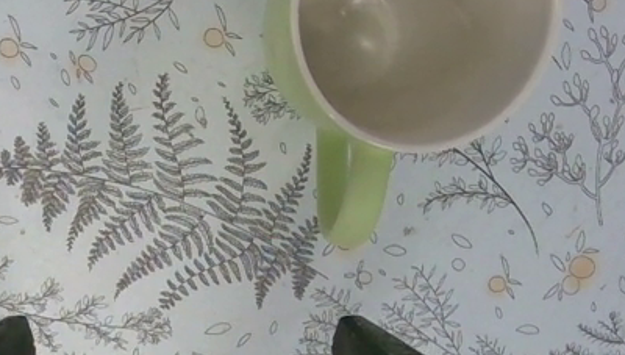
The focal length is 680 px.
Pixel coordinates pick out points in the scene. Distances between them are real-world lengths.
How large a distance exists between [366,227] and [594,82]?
164 millimetres

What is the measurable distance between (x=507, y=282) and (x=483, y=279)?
0.039 feet

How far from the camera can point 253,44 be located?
11.88 inches

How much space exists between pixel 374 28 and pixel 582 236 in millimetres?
142

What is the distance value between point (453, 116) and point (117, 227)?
0.495ft

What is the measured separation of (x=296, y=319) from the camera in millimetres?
320

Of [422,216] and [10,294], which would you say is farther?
[422,216]

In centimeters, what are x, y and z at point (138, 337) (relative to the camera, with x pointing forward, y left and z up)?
(30.3, 8.1, -7.4)

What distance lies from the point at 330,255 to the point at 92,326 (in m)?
0.116

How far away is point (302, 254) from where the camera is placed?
0.317 meters

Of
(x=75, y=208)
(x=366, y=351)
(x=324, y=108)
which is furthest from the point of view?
(x=75, y=208)

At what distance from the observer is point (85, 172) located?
0.290m

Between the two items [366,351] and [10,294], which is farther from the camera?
[10,294]

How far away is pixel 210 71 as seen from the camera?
29.8 centimetres

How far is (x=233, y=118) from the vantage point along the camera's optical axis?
0.993 feet

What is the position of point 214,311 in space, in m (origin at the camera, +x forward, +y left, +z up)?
(0.310, 0.046, -0.063)

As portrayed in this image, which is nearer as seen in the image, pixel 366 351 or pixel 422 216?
pixel 366 351

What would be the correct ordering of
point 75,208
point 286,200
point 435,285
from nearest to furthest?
point 75,208 < point 286,200 < point 435,285

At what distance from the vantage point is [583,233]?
13.70 inches

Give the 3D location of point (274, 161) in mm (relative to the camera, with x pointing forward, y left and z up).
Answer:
(309, 18, 7)

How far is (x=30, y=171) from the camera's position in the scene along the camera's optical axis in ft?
0.932

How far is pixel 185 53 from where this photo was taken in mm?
295
